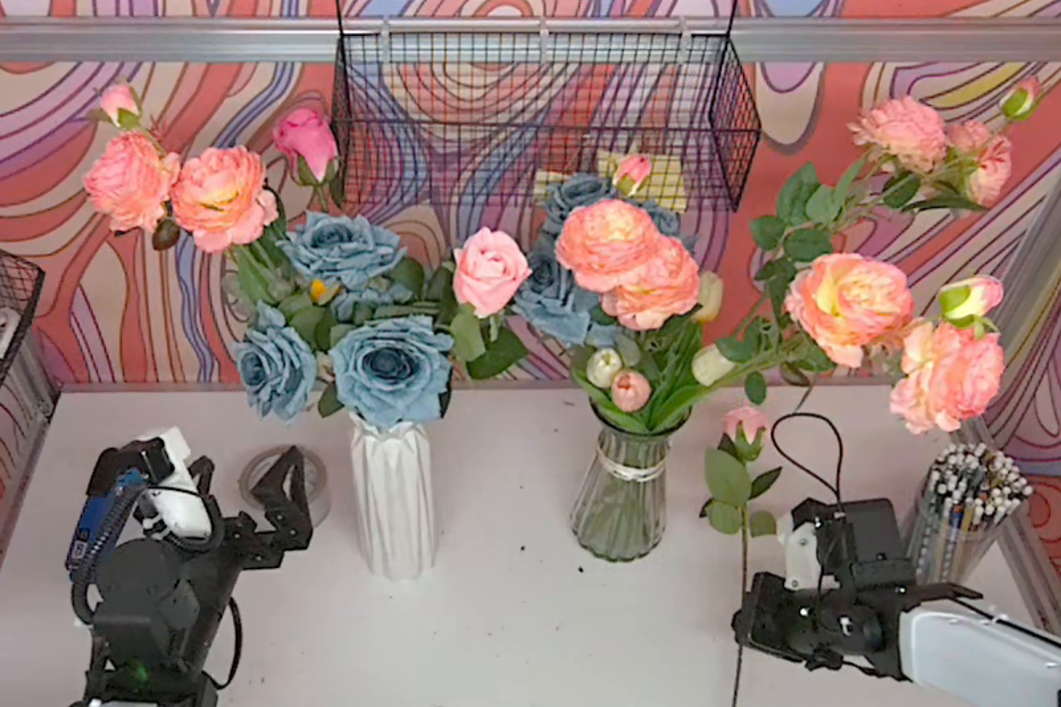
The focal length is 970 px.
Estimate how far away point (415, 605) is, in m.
1.039
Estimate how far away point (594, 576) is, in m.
1.055
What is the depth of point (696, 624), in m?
1.017
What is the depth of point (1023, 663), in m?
0.569
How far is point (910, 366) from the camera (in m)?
0.600
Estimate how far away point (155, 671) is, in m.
0.693
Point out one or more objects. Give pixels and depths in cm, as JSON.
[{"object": "clear glass vase", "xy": [620, 510], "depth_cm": 102.0}]
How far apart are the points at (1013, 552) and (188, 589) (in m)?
0.912
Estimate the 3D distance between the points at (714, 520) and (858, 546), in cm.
25.7
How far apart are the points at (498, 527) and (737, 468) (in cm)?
26.6
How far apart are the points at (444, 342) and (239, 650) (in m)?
0.303
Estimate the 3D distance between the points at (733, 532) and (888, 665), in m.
0.322
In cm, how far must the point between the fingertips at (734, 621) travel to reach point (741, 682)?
6.4
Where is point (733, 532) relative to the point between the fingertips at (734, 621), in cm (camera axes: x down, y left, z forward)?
-8.6, -1.0, 4.2
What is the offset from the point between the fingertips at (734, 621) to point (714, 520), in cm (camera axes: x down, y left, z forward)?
-9.8, 0.8, 4.8
